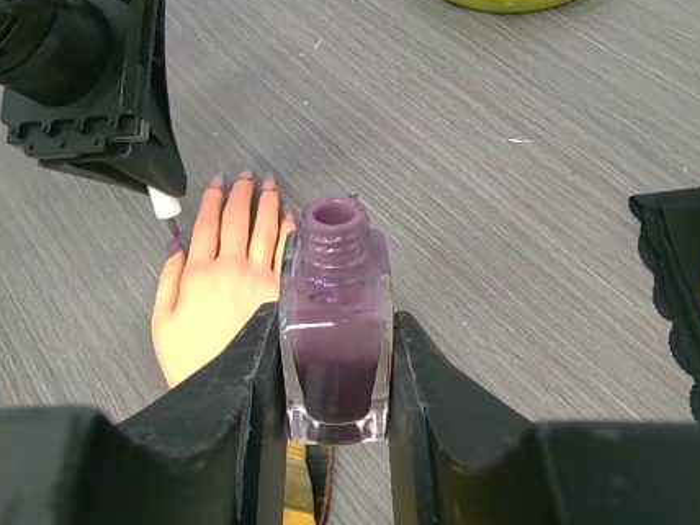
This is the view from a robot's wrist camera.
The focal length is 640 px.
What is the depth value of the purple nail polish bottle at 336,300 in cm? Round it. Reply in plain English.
Roughly 11 cm.
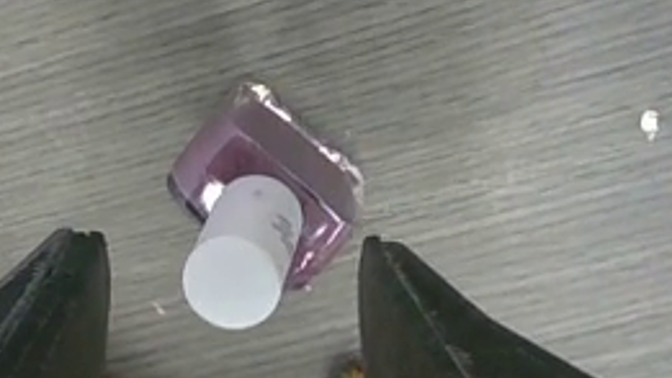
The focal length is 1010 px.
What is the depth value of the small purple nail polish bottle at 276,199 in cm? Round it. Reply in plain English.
Roughly 17 cm.
